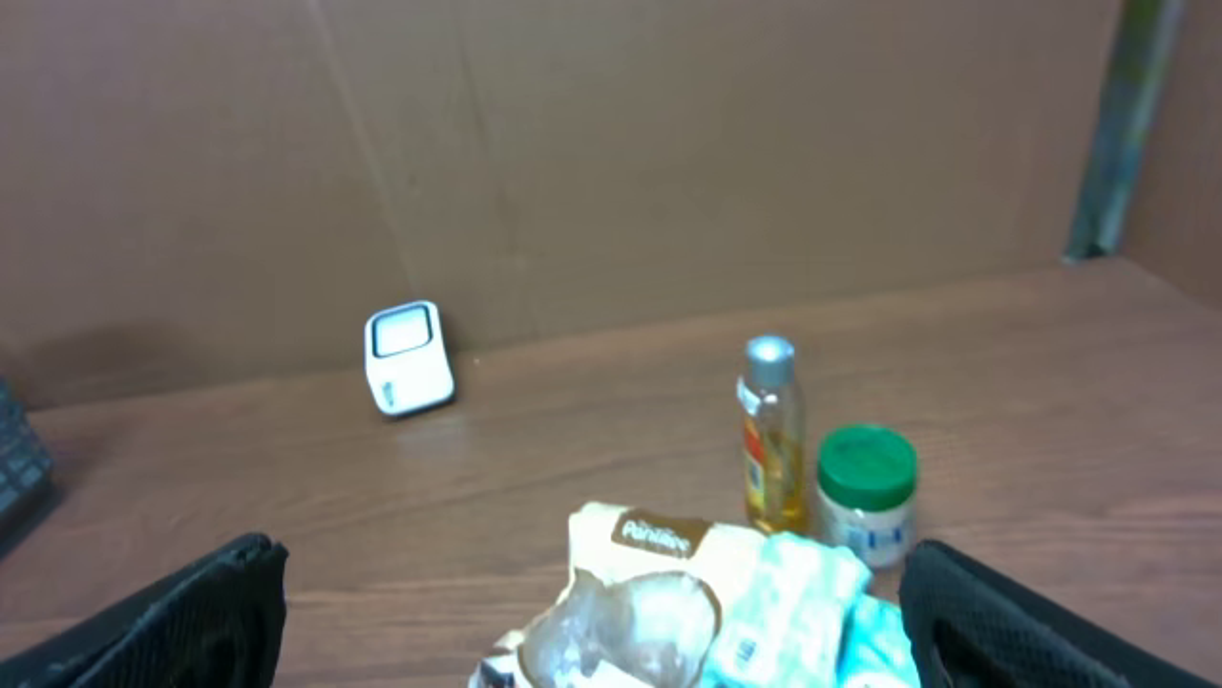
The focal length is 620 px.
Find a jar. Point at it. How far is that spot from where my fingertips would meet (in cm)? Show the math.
Where the fingertips would meet: at (604, 568), depth ~ 9.5 cm
Jar: at (867, 455), depth ~ 43.3 cm
Forward = object depth - fingertip depth = 43.3 - 9.5 = 33.8 cm
Right of the fingertips ~ 18.4 cm
Down from the fingertips ~ 4.6 cm
Straight-line distance = sqrt(forward**2 + right**2 + down**2) = sqrt(33.8**2 + 18.4**2 + 4.6**2) = 38.8 cm
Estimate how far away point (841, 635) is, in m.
0.39
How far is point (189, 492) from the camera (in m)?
0.68
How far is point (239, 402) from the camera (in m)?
0.83
